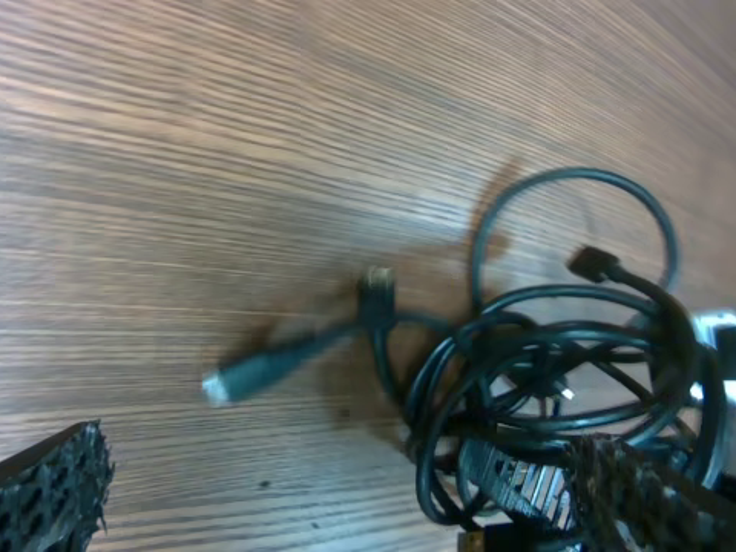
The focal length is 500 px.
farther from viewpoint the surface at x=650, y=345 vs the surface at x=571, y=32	surface at x=571, y=32
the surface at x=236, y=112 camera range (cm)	17.2
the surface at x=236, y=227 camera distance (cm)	17.7
